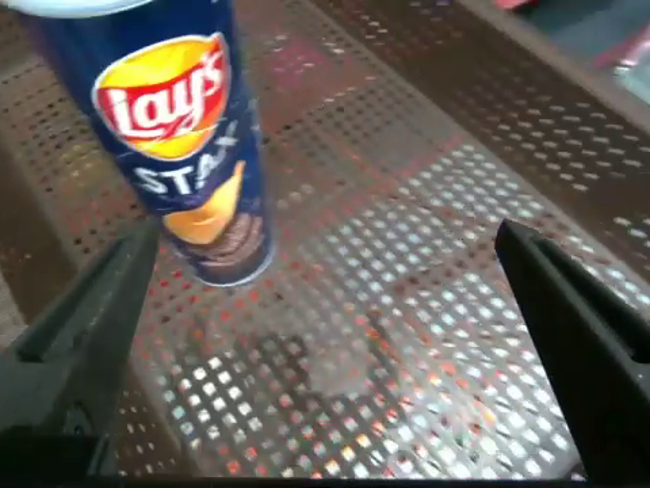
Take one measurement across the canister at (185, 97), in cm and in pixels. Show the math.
True size ≈ 5.9 cm
Endpoints: (110, 151), (240, 58)
Apparent size = √((240 - 110)² + (151 - 58)²) = 160 px
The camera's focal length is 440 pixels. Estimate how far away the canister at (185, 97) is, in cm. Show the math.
Distance from the camera = focal length · true size / apparent size = 440 · 5.9 / 160 = 16.2 cm
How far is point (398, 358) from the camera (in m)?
0.261
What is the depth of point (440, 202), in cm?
30.1
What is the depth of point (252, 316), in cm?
27.4
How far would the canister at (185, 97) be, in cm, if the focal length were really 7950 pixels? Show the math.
Distance from the camera = focal length · true size / apparent size = 7950 · 5.9 / 160 = 293.2 cm
